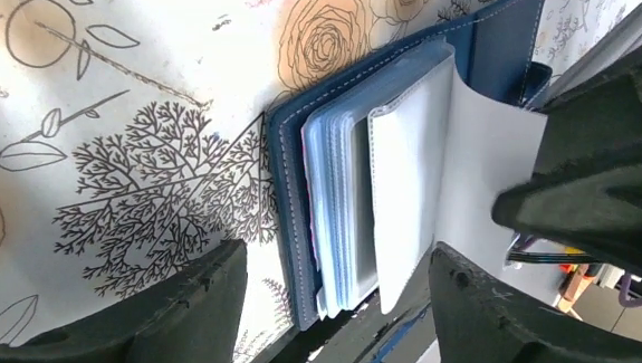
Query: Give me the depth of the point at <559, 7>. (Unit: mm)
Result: 264 millimetres
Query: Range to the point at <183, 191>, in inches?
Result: 5.1 inches
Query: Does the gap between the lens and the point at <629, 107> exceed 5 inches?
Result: yes
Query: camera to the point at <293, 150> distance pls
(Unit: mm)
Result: 147 millimetres
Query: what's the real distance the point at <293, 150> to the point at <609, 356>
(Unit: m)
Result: 0.103 metres
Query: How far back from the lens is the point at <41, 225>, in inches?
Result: 4.1 inches
